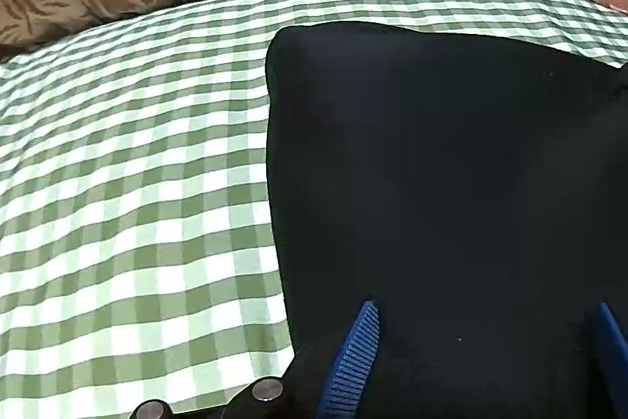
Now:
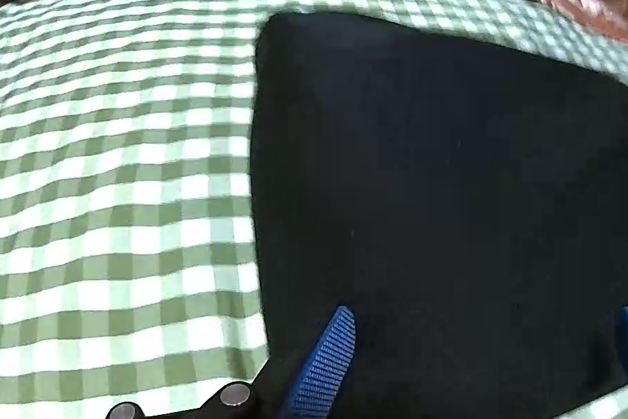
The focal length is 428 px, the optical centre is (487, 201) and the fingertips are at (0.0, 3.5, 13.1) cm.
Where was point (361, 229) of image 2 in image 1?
[387, 248]
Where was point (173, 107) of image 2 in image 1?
[189, 139]
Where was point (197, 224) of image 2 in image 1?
[221, 258]
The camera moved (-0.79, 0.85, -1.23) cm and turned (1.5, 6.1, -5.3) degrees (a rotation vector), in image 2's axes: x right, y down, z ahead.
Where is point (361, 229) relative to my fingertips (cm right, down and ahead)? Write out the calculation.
Same point in image 1: (387, 248)
Lens distortion: small
Corrected for the turn = (387, 248) rotated by (-1.5, -6.1, 5.3) degrees = (333, 249)
Disparity in x = 333 - 361 = -28 px
Pixels from centre = 333 - 487 = -154 px
Depth = (focal length · move right - pixels from centre · move ahead) / disparity = (428 · (-0.79) - (-154) · (-1.23)) / (-28) = (-338.12 - 189.42) / (-28) = -527.54 / (-28) = 18.8 cm
Right of the camera ≈ -5.7 cm
Down from the camera ≈ 1.3 cm
From the fingertips = (right, down, depth) - fingertips = (-5.7, 1.3, 18.8) - (0.0, 3.5, 13.1) = (-5.7, -2.2, 5.7) cm
Between the fingers? no
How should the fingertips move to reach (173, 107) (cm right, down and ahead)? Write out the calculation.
Same point in image 1: (189, 139)
Lens distortion: too large to triangulate
Depth ≈ 21.6 cm
Right of the camera ≈ -20.2 cm
Down from the camera ≈ -6.0 cm
From the fingertips = (right, down, depth) - fingertips = (-20.2, -6.0, 21.6) - (0.0, 3.5, 13.1) = (-20.2, -9.5, 8.5) cm
Between the fingers? no
